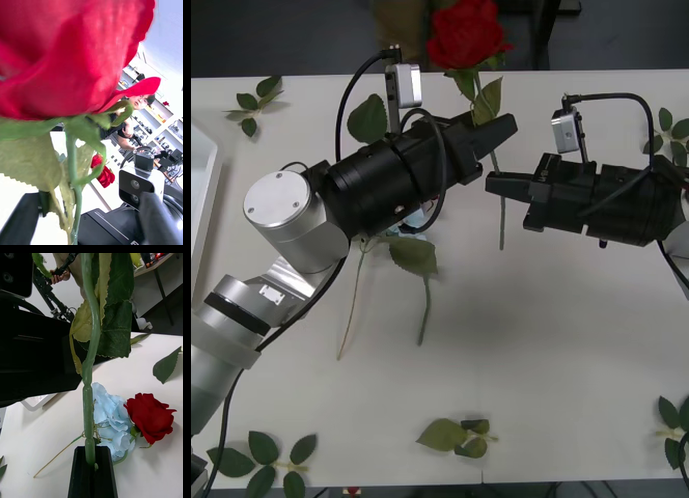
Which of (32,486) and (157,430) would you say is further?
(32,486)

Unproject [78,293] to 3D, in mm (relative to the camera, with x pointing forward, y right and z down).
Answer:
(2138, -156, -1177)

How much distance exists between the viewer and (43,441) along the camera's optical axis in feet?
1.477

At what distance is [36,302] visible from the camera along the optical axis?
1.951 meters

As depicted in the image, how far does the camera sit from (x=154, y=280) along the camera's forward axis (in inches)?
92.88

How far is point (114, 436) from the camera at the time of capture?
0.270 metres

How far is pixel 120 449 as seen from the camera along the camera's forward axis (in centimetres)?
25.7

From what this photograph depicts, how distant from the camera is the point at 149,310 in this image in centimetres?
253.9

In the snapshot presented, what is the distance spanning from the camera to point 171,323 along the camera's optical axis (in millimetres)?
1888

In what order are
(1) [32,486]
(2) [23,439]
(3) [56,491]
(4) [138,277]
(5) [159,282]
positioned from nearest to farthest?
(3) [56,491], (1) [32,486], (2) [23,439], (5) [159,282], (4) [138,277]

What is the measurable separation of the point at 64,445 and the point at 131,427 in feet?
0.669

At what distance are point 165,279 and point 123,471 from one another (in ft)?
9.755

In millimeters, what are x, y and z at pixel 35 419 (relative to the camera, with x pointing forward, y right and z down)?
(574, -208, 166)

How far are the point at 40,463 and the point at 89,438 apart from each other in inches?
15.05

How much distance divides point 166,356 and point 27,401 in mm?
496

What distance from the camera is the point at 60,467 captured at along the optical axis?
34.4 cm

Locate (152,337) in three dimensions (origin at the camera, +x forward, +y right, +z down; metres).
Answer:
(0.528, 0.222, -0.136)

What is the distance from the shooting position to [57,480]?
32.3 cm

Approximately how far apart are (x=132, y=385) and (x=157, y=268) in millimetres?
1746

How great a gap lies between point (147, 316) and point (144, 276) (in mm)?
584

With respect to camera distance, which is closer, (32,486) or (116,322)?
(116,322)

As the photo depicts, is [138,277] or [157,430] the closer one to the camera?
[157,430]

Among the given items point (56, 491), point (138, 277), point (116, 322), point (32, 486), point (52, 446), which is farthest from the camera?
point (138, 277)
